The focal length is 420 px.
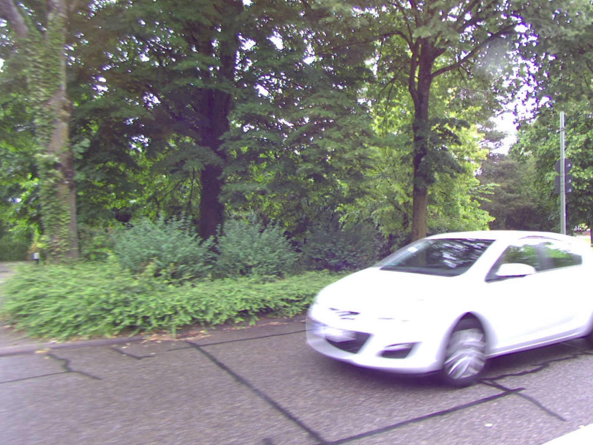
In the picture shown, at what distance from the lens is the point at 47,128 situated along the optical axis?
23.0 feet

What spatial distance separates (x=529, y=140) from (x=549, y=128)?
1.36 meters

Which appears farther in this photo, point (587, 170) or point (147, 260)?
point (587, 170)

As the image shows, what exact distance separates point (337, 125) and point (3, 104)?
1092 centimetres

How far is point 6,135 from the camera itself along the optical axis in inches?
517

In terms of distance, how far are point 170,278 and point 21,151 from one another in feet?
29.4

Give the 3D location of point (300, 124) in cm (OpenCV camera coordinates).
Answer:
(8, -200, 897)

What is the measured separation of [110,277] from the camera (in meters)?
6.38

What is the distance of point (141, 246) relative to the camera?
7354mm

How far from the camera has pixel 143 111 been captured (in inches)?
368

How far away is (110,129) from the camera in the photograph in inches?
428

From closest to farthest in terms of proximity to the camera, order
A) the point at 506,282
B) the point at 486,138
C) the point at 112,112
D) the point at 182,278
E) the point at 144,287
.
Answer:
the point at 506,282, the point at 144,287, the point at 182,278, the point at 112,112, the point at 486,138

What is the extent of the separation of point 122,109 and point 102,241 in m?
2.68

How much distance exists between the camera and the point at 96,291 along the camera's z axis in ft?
20.7

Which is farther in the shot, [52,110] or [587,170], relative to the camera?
[587,170]

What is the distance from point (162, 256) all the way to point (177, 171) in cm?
360

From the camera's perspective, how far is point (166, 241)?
24.5 feet

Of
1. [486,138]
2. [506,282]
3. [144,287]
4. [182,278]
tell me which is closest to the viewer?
[506,282]

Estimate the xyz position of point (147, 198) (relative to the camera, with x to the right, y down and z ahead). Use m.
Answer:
(-6.03, -0.93, 17.29)

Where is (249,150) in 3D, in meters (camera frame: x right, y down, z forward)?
(-1.35, -1.97, 12.12)

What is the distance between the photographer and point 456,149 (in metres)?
20.3

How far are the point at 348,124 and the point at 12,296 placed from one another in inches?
257

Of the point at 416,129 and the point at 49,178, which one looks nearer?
the point at 49,178
